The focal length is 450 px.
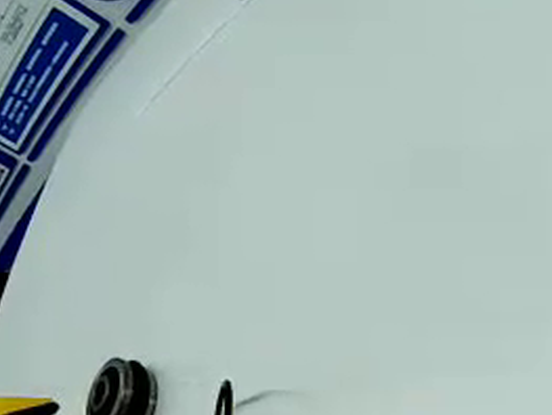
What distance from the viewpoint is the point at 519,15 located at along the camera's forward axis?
0.486 feet

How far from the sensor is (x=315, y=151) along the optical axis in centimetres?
20.5

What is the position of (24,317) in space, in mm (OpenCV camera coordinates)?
(-318, 138, 487)

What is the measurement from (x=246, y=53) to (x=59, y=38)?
87.90 inches

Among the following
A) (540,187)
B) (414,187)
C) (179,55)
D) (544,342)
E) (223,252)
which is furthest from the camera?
(179,55)

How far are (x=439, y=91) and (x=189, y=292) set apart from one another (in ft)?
0.499

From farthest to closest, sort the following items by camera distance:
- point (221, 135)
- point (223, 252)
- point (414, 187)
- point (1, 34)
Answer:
point (1, 34) → point (221, 135) → point (223, 252) → point (414, 187)

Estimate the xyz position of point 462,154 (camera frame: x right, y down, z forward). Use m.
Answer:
(0.063, -0.019, 0.140)

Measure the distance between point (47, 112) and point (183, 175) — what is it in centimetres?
254.6

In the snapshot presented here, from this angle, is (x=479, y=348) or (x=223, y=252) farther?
(x=223, y=252)

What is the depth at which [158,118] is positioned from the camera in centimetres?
45.0

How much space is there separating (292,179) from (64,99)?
8.468 feet

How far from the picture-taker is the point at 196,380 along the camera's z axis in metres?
0.179

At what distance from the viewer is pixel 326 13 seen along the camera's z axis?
278mm

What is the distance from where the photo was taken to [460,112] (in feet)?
0.491

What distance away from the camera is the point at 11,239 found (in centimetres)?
317.6

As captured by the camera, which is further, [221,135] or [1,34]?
[1,34]

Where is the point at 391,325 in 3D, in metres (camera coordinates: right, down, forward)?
(0.035, 0.035, 0.127)

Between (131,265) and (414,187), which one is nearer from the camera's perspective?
(414,187)

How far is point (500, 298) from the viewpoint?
10.6 centimetres

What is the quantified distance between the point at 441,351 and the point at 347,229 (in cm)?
6.4

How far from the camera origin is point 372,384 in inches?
4.73

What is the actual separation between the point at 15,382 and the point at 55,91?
93.07 inches
